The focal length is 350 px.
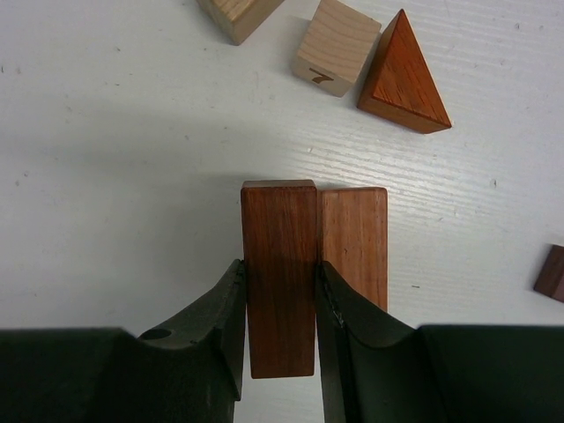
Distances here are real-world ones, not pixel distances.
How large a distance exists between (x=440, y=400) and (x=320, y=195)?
4.43 inches

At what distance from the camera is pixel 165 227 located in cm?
18.9

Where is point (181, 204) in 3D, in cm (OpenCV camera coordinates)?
(-5.7, -0.5, 18.8)

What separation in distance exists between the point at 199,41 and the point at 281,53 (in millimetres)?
43

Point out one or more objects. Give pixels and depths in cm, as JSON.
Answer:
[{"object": "reddish triangular block", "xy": [401, 75], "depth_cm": 15.6}, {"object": "dark brown block", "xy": [552, 273], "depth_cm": 19.4}, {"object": "reddish-brown wooden bar", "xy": [280, 291], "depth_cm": 14.1}, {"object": "pale tan block", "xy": [236, 13], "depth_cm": 15.0}]

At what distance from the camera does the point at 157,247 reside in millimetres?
190

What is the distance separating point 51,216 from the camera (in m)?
0.18

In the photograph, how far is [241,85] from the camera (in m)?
0.18

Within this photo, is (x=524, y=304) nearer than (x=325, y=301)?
No

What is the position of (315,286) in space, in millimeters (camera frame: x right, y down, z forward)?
(12, 30, 141)

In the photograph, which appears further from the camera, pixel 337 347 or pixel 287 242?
pixel 287 242

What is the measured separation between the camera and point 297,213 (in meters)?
0.13

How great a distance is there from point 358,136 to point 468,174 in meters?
0.07

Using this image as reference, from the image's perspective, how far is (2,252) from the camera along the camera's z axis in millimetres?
187

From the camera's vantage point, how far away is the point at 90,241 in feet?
0.62

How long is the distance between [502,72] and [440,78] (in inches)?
1.37

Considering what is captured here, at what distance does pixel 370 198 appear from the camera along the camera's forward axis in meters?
0.15

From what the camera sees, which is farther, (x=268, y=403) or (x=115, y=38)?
(x=268, y=403)
